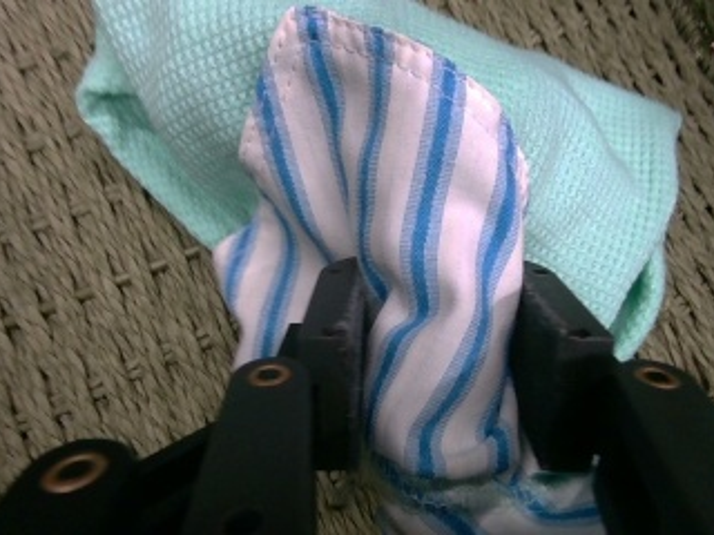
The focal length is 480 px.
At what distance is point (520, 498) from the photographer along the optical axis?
0.083m

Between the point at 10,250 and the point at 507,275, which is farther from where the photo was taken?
the point at 10,250

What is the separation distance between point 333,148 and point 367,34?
0.020 meters

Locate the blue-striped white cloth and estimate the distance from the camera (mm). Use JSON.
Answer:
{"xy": [409, 210], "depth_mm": 81}

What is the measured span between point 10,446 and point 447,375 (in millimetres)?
124

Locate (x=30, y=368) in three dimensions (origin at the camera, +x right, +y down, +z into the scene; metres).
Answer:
(-0.090, 0.028, 0.138)

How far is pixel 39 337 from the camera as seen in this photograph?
0.139 meters

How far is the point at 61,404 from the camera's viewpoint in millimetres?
136

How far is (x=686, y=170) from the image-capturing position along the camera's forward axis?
0.147 m

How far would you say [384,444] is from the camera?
0.085 m

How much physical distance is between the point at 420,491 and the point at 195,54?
0.091 m

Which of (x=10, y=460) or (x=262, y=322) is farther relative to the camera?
(x=10, y=460)

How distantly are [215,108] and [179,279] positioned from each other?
63 millimetres

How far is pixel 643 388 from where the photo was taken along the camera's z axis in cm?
6.4

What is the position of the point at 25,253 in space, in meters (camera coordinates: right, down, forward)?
(-0.094, -0.004, 0.143)

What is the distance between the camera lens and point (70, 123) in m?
0.151

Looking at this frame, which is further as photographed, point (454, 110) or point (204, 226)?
point (204, 226)

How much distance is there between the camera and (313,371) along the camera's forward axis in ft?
0.237
